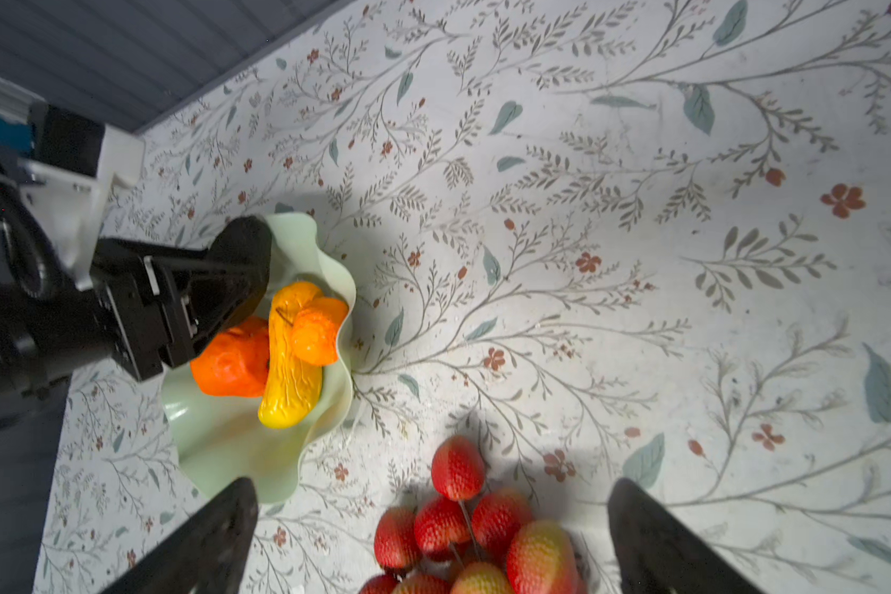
From this photo, how wide is the small orange at (319, 319) (centimeters)? Format: JSON
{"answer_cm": 3.5}
How far into the scene is the small orange at (319, 319), counting from the camera (centimeters)? Format: JSON
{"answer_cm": 27.2}
From where this photo was taken, how far away is the long yellow fruit (centimeters)? Format: JSON
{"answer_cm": 29.5}
